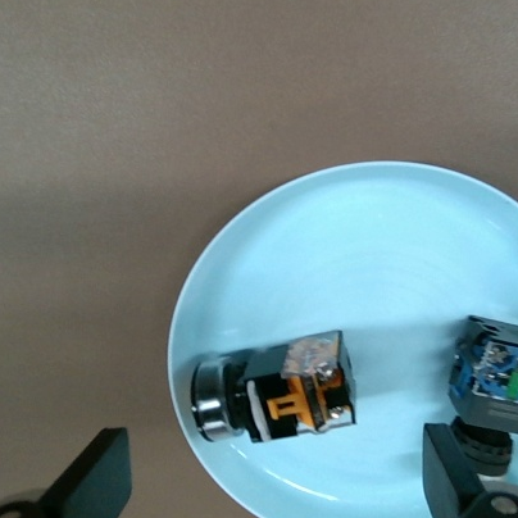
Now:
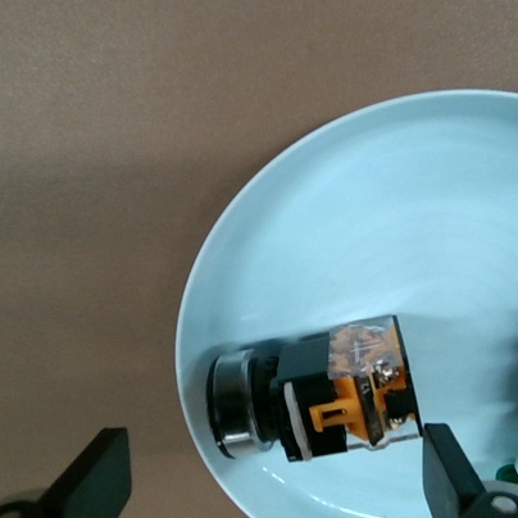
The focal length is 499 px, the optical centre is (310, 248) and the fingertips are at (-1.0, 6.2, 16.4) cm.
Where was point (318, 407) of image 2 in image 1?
[274, 400]
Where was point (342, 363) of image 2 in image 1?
[293, 366]
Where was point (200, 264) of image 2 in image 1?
[187, 289]
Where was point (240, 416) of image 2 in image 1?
[216, 407]
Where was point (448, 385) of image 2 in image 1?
[386, 387]
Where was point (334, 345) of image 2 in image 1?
[290, 353]
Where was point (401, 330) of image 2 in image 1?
[345, 342]
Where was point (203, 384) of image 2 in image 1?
[188, 383]
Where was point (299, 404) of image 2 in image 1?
[259, 397]
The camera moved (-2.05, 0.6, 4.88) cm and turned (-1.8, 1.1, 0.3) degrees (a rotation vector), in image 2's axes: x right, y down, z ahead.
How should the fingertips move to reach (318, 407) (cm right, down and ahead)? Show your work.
In image 1: (274, 400)
Lens distortion: small
Corrected for the turn = (274, 400) rotated by (1.8, -1.1, -0.3) degrees = (265, 383)
Shift in x = 265 - 318 = -53 px
Pixels from centre = 265 - 310 = -45 px
Depth = (focal length × move right - pixels from centre × move ahead) / shift = (499 × (-2.05) - (-45) × 4.88) / (-53) = (-1022.95 - (-219.6)) / (-53) = -803.35 / (-53) = 15.2 cm
Right of the camera = (x - centre x) × depth / focal length = (318 - 310) × 15.2 / 499 = 0.2 cm
Down from the camera = (y - centre y) × depth / focal length = (407 - 248) × 15.2 / 499 = 4.8 cm
Offset = (right, down, depth) - fingertips = (0.2, 4.8, 15.2) - (-1.0, 6.2, 16.4) = (1.2, -1.4, -1.2) cm
If I closed now, would that point be between the fingertips? maybe
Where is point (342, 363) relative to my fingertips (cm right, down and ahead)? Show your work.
In image 1: (293, 366)
Lens distortion: small
Corrected for the turn = (293, 366) rotated by (1.8, -1.1, -0.3) degrees = (284, 350)
Shift in x = 284 - 342 = -58 px
Pixels from centre = 284 - 310 = -26 px
Depth = (focal length × move right - pixels from centre × move ahead) / shift = (499 × (-2.05) - (-26) × 4.88) / (-58) = (-1022.95 - (-126.88)) / (-58) = -896.07 / (-58) = 15.4 cm
Right of the camera = (x - centre x) × depth / focal length = (342 - 310) × 15.4 / 499 = 1.0 cm
Down from the camera = (y - centre y) × depth / focal length = (363 - 248) × 15.4 / 499 = 3.5 cm
Offset = (right, down, depth) - fingertips = (1.0, 3.5, 15.4) - (-1.0, 6.2, 16.4) = (2.0, -2.7, -1.0) cm
If I closed now, would that point be between the fingertips? no
